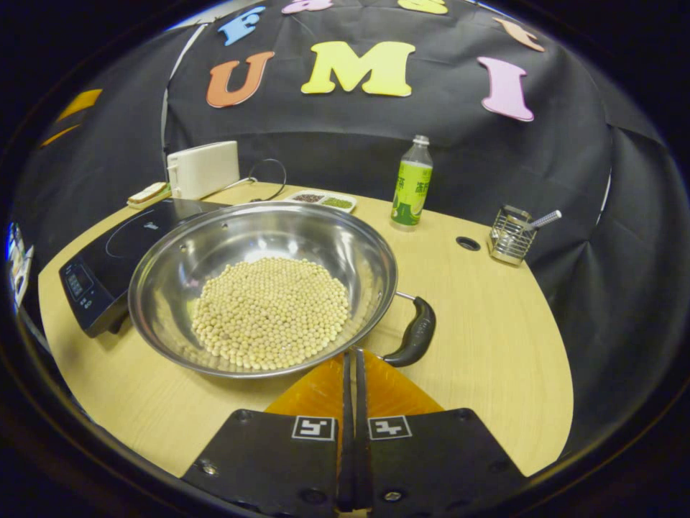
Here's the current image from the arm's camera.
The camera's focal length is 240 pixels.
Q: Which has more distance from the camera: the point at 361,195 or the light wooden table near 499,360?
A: the point at 361,195
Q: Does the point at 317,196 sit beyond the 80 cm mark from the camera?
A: nope
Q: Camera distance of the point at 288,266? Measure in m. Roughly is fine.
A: about 0.29 m
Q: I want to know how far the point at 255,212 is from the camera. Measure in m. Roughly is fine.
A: about 0.30 m
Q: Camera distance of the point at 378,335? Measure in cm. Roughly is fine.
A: about 23 cm
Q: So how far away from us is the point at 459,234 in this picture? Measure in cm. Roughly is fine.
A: about 47 cm
